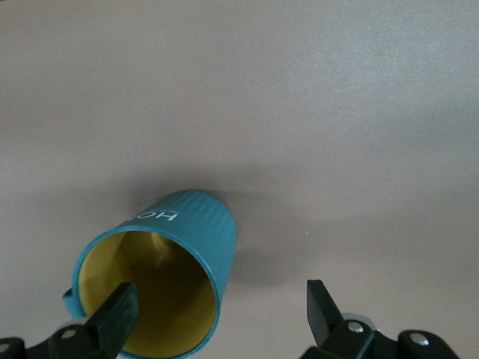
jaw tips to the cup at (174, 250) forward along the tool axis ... 0.066m
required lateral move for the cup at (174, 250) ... left
